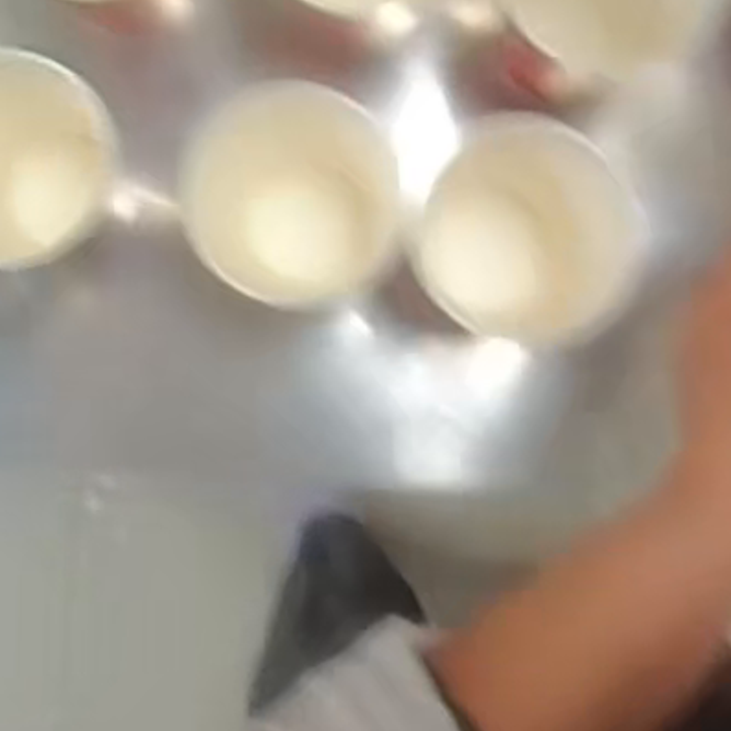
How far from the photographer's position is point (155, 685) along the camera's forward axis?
143.2 centimetres

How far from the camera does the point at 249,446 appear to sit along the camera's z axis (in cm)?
142.5

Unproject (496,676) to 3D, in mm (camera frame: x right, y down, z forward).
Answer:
(35, 85, 366)

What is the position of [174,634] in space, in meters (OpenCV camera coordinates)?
(-0.217, 0.298, 1.433)

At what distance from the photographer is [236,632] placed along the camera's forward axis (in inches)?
55.94

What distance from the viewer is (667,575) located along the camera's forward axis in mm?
382

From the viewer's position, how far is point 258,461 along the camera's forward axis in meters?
1.420

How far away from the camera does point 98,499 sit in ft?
4.738

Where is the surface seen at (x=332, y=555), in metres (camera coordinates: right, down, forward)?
(-0.036, 0.185, 1.277)

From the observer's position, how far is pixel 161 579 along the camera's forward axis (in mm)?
1437

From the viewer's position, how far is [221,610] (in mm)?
1427

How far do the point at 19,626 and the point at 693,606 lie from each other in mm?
1202

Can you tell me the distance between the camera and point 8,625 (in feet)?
4.781
